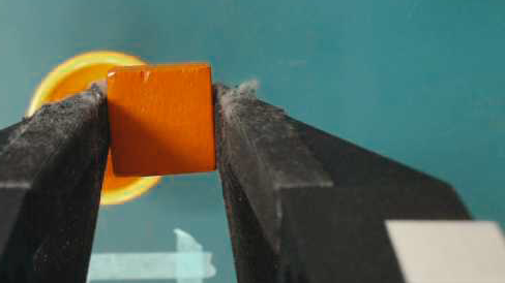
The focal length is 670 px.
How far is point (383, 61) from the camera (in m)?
0.338
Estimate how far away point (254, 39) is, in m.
0.337
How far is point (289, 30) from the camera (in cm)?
33.8
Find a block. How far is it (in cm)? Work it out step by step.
Location: (160, 102)
Edges: (158, 65), (164, 174)
Span in the image = sqrt((164 - 158)**2 + (174 - 65)**2) = 109 px
True span ~ 2.5 cm
Depth = focal length * true span / span in the image = 670 * 2.5 / 109 = 15.4 cm
